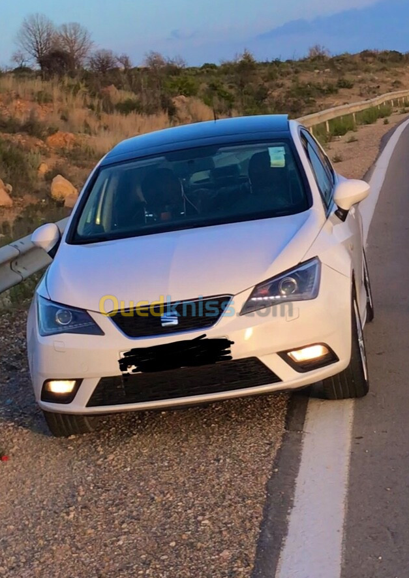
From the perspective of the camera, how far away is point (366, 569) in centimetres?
343

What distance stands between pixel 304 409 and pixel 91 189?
2.19 metres

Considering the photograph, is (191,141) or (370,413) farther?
(191,141)

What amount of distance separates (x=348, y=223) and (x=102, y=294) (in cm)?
190

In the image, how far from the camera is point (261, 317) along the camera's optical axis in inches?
183

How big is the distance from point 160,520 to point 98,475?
0.67m

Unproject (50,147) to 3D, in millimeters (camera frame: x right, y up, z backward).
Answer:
(-3805, 3482, -22772)

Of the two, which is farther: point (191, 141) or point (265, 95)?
point (265, 95)

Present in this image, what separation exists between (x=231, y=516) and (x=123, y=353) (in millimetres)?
1103

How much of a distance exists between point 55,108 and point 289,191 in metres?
22.7

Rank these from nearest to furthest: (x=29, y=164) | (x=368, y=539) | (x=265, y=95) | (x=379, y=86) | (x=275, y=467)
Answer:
(x=368, y=539) < (x=275, y=467) < (x=29, y=164) < (x=265, y=95) < (x=379, y=86)

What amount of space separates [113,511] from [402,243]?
6.25 meters

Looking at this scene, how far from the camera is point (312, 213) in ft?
17.6

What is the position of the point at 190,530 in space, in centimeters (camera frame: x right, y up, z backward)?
(-6, -102, -387)

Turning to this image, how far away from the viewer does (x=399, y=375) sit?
556 centimetres

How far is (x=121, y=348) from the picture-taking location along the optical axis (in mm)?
4668

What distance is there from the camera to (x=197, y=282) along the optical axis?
4665 millimetres

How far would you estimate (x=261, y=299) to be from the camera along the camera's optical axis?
15.3 ft

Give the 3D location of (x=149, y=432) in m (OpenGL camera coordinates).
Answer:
(-0.31, -0.80, -5.11)

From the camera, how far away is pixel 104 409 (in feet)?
15.8

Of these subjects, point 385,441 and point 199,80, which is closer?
point 385,441

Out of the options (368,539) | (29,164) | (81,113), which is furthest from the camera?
(81,113)

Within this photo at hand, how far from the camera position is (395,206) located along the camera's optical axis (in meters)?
12.3
